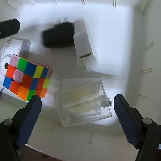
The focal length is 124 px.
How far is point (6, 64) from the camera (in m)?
0.21
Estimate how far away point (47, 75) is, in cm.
19.2
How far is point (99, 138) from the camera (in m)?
0.16
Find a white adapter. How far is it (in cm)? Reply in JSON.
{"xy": [86, 44], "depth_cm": 14.5}
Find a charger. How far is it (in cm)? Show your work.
Position in the image: (58, 37)
Endpoints: (57, 24), (59, 48)
Apparent size = √((59 − 57)² + (48 − 24)²) = 24 px
Real size ≈ 4.0 cm
Distance from the camera = focal length × real size ÷ apparent size = 124 × 4.0 ÷ 24 = 20.7 cm
